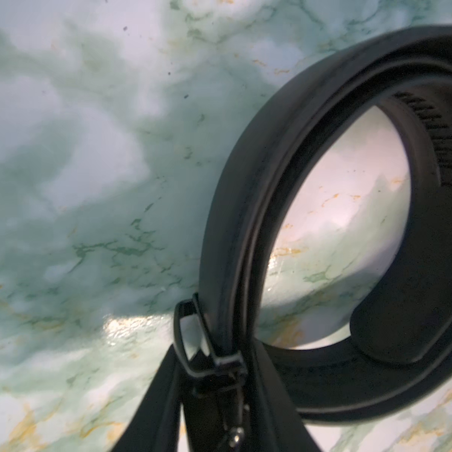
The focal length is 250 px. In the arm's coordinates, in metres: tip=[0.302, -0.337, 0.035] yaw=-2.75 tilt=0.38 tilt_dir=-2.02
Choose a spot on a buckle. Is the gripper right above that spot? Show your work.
Buckle: pixel (216, 374)
Spot straight below the gripper: (210, 355)
Gap right in the picture ≈ -0.004 m
Gap up in the picture ≈ 0.010 m, after correcting for the viewing angle (in raw pixels, the point is below the landing spot)
Picture right, in the arm's axes = (cos(yaw), sin(yaw)) = (cos(-2.75), sin(-2.75)) = (-0.924, -0.382)
Picture up, in the arm's axes = (-sin(yaw), cos(yaw)) = (0.382, -0.924)
Move = gap right * picture right + gap up * picture up = -0.004 * (-0.924, -0.382) + 0.010 * (0.382, -0.924) = (0.008, -0.008) m
New position = tip + move = (0.302, -0.337) + (0.008, -0.008) = (0.310, -0.345) m
Distance to move = sqrt(0.008^2 + (-0.008)^2) = 0.011 m
Lined up (within 0.02 m)? 0.011 < 0.02, so yes
